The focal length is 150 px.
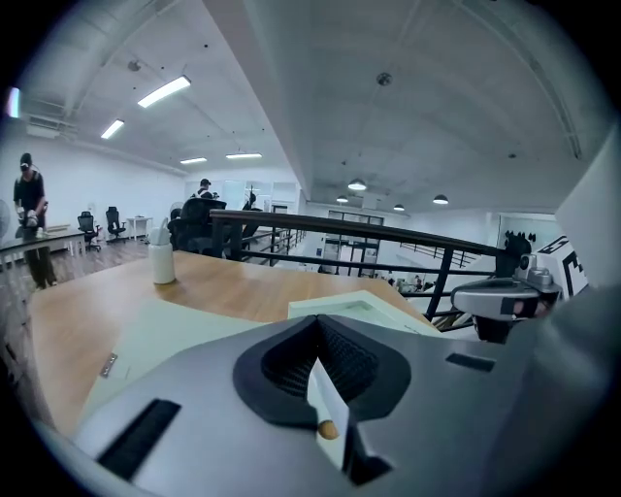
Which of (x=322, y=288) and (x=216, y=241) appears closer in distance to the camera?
(x=322, y=288)

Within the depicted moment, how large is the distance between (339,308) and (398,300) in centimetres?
29.5

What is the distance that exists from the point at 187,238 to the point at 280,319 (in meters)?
0.98

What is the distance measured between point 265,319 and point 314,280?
31.3 centimetres

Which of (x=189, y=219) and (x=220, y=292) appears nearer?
(x=220, y=292)

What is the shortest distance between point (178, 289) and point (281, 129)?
2162mm

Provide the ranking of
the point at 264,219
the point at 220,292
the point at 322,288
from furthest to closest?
the point at 264,219 > the point at 322,288 > the point at 220,292

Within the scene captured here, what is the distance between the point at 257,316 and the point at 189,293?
237 mm

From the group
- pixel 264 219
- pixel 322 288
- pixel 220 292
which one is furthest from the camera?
pixel 264 219

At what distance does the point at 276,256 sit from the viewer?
82.7 cm

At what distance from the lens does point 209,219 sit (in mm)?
875

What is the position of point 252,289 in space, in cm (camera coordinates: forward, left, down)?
(45.5, 19.5, 14.3)

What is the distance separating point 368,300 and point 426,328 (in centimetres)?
15.4

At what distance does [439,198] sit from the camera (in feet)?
13.13

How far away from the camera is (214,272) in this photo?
1.750 ft

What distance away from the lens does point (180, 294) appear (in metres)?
0.34

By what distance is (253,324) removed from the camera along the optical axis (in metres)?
0.28

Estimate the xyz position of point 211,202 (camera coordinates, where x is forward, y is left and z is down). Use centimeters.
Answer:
(85.0, 67.6, -29.8)

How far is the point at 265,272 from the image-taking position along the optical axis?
621mm

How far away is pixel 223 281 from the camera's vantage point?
468mm

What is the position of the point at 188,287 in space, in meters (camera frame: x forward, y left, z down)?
(0.382, 0.396, 0.133)

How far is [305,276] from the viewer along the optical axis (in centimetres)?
64.0

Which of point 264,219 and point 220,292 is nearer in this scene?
point 220,292
